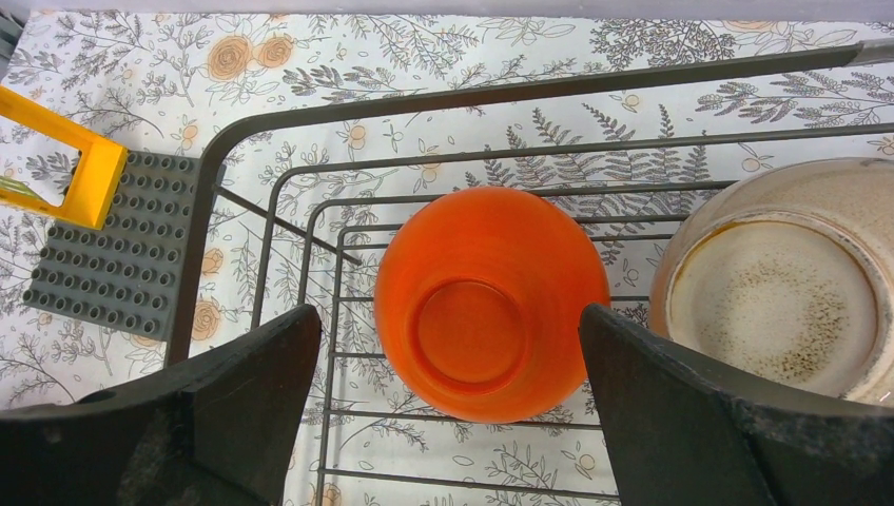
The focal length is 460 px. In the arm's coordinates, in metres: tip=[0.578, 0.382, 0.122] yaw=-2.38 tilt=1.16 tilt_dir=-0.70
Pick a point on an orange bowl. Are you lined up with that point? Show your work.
Orange bowl: pixel (491, 273)
Spot straight below the gripper: (464, 323)
Gap right in the image: about 0.012 m
Gap up in the image: about 0.018 m
Image right, in the arm's axes = (cos(yaw), sin(yaw)) = (cos(-2.38), sin(-2.38)) = (-0.724, -0.690)
Image up, in the arm's axes = (-sin(yaw), cos(yaw)) = (0.690, -0.724)
Move = gap right * image right + gap up * image up = 0.012 * (-0.724, -0.690) + 0.018 * (0.690, -0.724) = (0.004, -0.021) m
Target = tip + move = (0.578, 0.382) + (0.004, -0.021) = (0.582, 0.361) m
Distance to move = sqrt(0.004^2 + (-0.021)^2) = 0.021 m
Lined up (within 0.02 m)? 0.021 >= 0.02, so no
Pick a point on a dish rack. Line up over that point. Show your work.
Dish rack: pixel (865, 53)
Spot straight below the gripper: (464, 323)
Gap right in the image: about 0.135 m
Gap up in the image: about 0.080 m
Image right, in the arm's axes = (cos(yaw), sin(yaw)) = (cos(-2.38), sin(-2.38)) = (-0.724, -0.690)
Image up, in the arm's axes = (-sin(yaw), cos(yaw)) = (0.690, -0.724)
Move = gap right * image right + gap up * image up = 0.135 * (-0.724, -0.690) + 0.080 * (0.690, -0.724) = (-0.043, -0.151) m
Target = tip + move = (0.578, 0.382) + (-0.043, -0.151) = (0.535, 0.231) m
Distance to move = sqrt((-0.043)^2 + (-0.151)^2) = 0.157 m
Lined up already (within 0.02 m)? 0.157 >= 0.02, so no
